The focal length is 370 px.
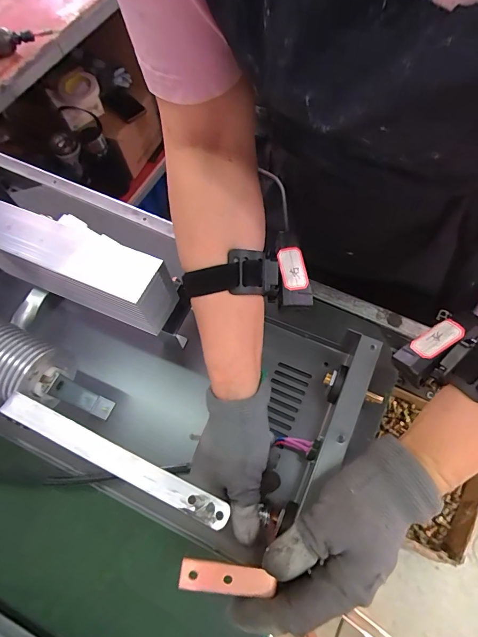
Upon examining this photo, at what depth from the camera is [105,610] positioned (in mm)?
334

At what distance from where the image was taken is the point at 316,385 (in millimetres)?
403

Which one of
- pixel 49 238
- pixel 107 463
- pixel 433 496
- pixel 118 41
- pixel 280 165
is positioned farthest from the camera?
pixel 118 41

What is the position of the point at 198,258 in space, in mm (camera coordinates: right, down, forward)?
(-31, -47, 291)

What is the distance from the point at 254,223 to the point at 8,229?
0.733 ft

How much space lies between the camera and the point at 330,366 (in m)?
0.408

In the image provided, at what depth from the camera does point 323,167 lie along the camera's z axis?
351mm

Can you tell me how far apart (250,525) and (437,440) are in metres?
0.160

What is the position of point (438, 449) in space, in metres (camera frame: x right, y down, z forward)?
(0.130, 0.085, 0.238)

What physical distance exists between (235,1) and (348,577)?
32.0cm

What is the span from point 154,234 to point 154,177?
0.945m

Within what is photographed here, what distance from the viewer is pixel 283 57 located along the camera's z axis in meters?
0.177

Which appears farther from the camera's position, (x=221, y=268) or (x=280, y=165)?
(x=280, y=165)

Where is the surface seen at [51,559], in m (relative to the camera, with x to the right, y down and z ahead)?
(-0.179, 0.229, 0.357)

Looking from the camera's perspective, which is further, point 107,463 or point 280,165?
point 280,165

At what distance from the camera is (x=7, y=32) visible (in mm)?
764

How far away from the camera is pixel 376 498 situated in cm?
23.2

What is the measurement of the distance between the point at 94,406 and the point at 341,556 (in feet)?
0.943

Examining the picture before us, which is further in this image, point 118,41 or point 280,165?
point 118,41

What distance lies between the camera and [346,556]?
8.80 inches

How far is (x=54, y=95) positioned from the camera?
1.224 m

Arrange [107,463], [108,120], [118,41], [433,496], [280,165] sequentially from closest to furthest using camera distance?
[433,496] < [107,463] < [280,165] < [108,120] < [118,41]

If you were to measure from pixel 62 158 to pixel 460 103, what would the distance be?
141.4 cm
